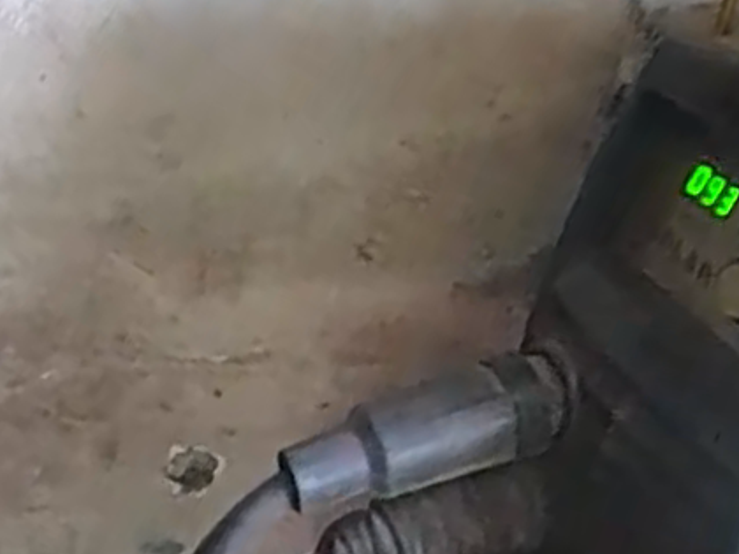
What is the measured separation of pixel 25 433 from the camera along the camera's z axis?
0.698 m

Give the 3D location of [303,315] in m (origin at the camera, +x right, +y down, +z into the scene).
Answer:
(-0.037, 0.022, 0.658)

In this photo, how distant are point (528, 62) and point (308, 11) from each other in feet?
0.371

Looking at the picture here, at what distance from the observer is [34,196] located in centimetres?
61.3

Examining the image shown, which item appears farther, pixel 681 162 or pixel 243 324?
pixel 243 324

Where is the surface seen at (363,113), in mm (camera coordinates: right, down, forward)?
(-3, -84, 600)

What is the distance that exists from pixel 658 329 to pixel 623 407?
0.097ft

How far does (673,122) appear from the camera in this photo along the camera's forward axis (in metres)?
0.408

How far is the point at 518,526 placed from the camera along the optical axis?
0.449m

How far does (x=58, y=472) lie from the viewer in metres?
0.715

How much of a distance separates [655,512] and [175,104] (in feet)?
1.033

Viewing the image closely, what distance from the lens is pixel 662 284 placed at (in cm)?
41.5

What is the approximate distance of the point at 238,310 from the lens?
65.2 centimetres

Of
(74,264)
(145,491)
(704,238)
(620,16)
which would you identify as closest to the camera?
(704,238)

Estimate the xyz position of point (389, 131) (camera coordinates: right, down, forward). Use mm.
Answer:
(10, -75, 605)

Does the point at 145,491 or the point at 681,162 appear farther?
the point at 145,491

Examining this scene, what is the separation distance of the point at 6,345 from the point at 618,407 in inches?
15.30

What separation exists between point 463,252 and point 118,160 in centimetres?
19.0

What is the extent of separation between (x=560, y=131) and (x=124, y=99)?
22.4 cm

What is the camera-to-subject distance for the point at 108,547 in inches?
29.38

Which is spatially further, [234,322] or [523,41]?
[234,322]

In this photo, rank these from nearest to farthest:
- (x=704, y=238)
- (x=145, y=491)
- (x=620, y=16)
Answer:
(x=704, y=238)
(x=620, y=16)
(x=145, y=491)

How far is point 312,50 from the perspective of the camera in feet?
1.898
